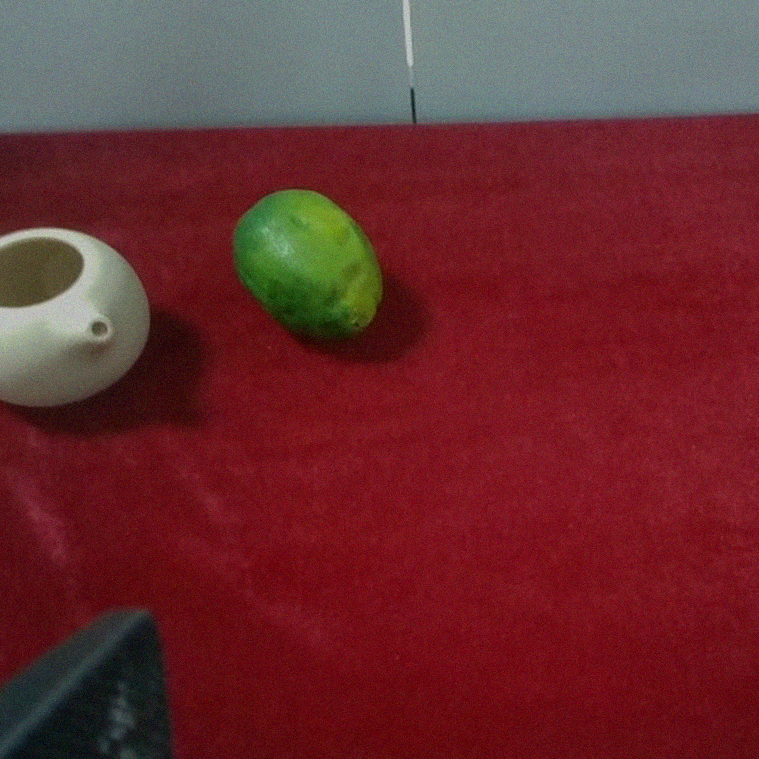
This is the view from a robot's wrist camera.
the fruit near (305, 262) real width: 8.0 cm
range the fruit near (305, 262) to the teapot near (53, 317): 11.1 cm
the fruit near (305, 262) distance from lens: 49.1 cm
